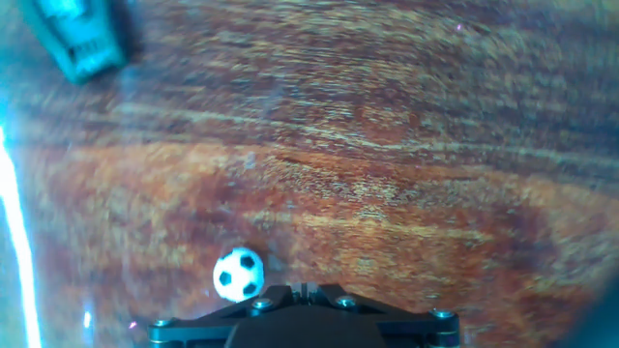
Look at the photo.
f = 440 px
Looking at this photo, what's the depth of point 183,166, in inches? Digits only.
12.0
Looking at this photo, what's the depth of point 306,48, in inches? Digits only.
11.6
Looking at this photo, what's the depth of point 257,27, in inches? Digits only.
11.4
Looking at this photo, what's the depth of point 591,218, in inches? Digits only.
13.1
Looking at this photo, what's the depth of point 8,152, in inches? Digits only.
11.6
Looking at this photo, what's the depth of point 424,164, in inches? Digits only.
12.4
